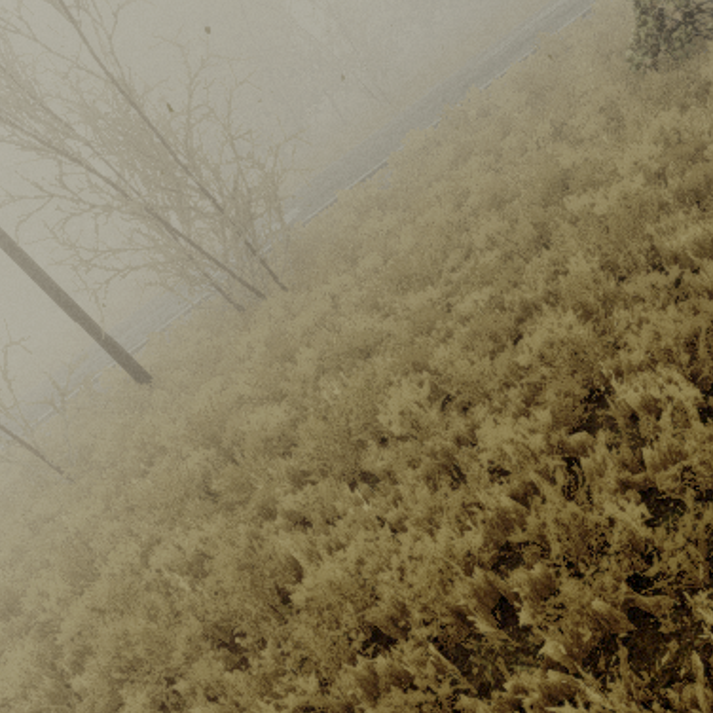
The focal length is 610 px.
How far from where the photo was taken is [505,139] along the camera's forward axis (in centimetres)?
1198

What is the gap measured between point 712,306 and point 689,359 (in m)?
0.64

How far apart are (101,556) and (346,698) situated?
5.63 meters

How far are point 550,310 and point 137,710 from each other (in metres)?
5.10

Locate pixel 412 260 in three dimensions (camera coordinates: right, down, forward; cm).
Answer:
(92, -150, 958)

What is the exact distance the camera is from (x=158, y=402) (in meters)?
11.9

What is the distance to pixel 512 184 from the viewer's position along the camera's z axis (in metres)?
9.83

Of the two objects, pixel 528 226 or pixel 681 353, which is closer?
pixel 681 353

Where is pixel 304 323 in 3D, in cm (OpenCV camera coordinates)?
(-81, -53, 1008)

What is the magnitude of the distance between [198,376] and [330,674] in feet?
26.2

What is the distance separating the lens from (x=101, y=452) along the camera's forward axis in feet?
37.7

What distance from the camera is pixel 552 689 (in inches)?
129

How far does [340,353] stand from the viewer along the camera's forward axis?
8477 mm

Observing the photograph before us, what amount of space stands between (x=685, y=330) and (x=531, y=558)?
6.61 ft

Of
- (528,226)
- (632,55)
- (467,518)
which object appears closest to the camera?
(467,518)

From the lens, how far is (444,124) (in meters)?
16.1

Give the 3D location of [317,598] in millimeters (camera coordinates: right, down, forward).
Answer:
(-279, 1860, 4649)

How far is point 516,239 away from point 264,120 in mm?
27406

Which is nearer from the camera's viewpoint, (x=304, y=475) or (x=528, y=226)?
(x=304, y=475)

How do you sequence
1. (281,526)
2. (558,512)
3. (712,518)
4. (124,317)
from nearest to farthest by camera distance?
(712,518) → (558,512) → (281,526) → (124,317)

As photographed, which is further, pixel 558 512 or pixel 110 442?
pixel 110 442

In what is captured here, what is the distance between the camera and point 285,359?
9.64 metres
